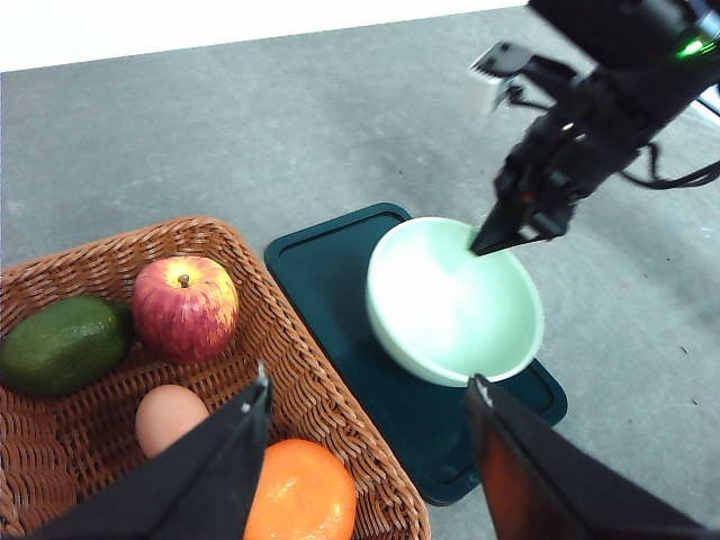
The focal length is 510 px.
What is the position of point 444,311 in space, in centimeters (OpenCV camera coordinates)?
(6.3, 3.7, 45.6)

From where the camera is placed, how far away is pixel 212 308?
1.141 feet

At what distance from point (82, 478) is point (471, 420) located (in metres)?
0.30

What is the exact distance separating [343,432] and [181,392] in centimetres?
11.0

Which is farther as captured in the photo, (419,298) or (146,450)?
(419,298)

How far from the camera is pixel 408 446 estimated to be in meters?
0.39

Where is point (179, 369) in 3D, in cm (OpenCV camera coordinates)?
(-14.5, 7.5, 38.1)

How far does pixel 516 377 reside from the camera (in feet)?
1.48

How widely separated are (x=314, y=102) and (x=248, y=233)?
243mm

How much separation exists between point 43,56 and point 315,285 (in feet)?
1.37

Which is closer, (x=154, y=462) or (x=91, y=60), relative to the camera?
(x=154, y=462)

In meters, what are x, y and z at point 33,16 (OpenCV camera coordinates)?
(-0.357, -0.265, 0.533)

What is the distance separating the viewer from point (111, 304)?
357 mm

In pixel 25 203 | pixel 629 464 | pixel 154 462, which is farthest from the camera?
pixel 25 203

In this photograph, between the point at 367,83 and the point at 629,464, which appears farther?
the point at 367,83

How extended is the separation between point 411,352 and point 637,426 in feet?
0.76

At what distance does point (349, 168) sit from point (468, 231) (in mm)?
195

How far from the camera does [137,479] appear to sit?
8.2 cm

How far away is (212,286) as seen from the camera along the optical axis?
0.35m

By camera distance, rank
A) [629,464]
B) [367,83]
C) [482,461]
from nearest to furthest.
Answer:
[482,461] → [629,464] → [367,83]

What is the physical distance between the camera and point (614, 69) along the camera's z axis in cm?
29.2

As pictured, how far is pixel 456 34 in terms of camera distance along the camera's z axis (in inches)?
33.93

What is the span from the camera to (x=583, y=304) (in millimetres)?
529
